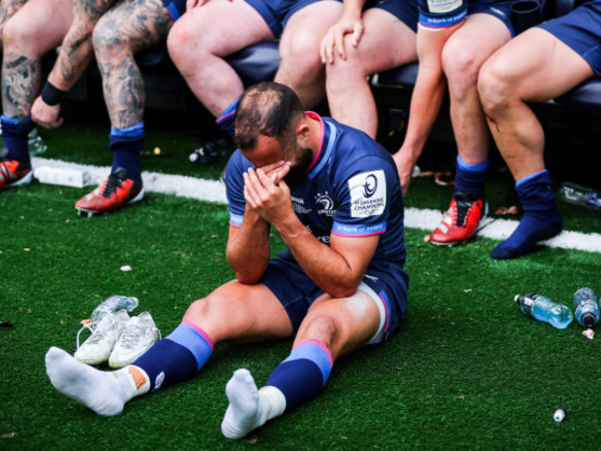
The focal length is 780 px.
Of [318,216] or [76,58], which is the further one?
[76,58]

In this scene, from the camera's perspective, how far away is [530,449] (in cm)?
193

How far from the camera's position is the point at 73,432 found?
196 centimetres

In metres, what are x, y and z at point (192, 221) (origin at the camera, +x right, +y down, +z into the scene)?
(-0.52, -0.02, 3.75)

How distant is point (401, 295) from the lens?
2500 mm

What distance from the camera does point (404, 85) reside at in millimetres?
3656

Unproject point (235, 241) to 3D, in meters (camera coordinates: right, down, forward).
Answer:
(-0.20, 0.05, 2.38)

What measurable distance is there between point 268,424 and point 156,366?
0.36 metres

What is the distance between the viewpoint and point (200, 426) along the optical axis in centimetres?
201

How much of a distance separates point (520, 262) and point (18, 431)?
6.82 feet

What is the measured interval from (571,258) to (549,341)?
2.66 feet

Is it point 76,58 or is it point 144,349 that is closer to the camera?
point 144,349

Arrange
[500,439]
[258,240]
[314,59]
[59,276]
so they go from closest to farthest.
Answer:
[500,439]
[258,240]
[59,276]
[314,59]

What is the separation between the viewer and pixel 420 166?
15.1 feet

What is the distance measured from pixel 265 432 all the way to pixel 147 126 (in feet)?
13.1

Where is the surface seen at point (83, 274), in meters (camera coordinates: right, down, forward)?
(-0.85, 0.19, 3.06)

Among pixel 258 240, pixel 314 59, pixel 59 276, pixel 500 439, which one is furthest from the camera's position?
pixel 314 59

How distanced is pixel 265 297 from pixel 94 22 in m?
2.25

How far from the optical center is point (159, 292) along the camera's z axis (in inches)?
115

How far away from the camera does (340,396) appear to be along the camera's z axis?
2.18 m

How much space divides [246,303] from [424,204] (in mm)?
1791

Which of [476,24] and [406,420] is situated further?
[476,24]

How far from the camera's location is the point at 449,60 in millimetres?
3288
